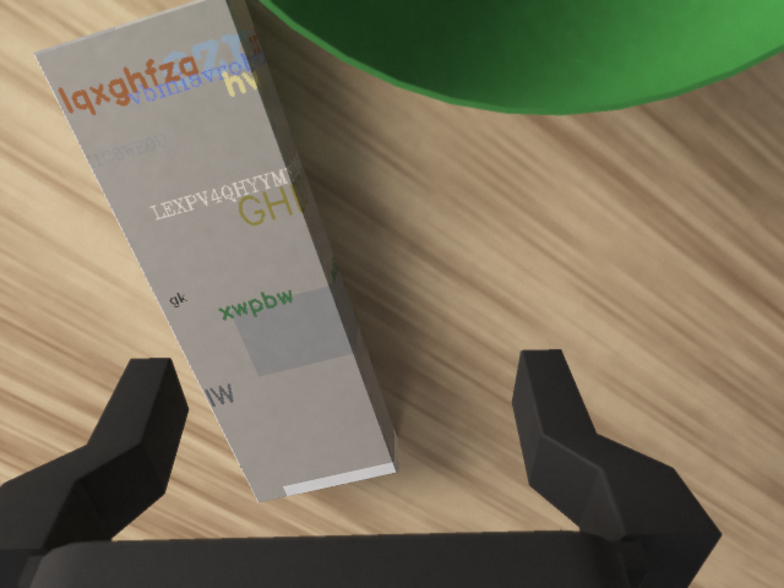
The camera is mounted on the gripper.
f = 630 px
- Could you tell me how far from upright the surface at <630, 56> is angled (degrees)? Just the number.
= 18
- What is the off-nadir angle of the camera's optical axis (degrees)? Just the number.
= 26
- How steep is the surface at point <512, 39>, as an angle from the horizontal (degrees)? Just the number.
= 64
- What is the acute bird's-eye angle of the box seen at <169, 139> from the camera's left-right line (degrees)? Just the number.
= 74
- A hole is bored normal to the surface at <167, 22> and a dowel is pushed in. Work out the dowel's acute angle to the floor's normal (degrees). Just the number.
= 0
